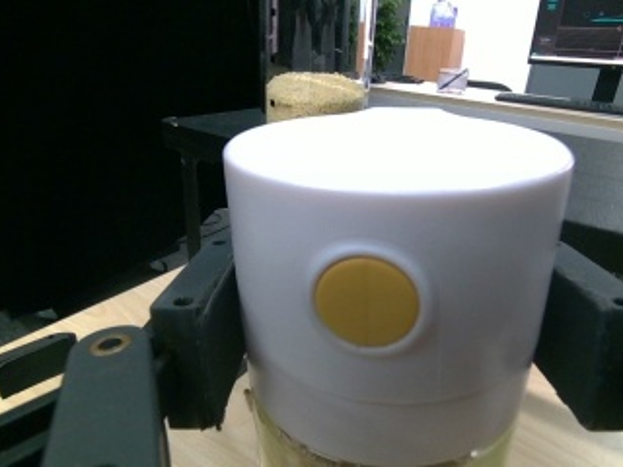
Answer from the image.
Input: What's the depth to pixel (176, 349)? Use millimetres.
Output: 72 mm
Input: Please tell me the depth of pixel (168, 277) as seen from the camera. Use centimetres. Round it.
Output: 52 cm
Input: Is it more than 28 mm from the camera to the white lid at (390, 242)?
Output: yes
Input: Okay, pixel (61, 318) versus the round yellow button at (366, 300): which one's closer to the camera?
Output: the round yellow button at (366, 300)
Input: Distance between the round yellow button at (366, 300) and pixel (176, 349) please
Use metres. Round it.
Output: 0.03 m
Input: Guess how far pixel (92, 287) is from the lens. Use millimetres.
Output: 1399 mm
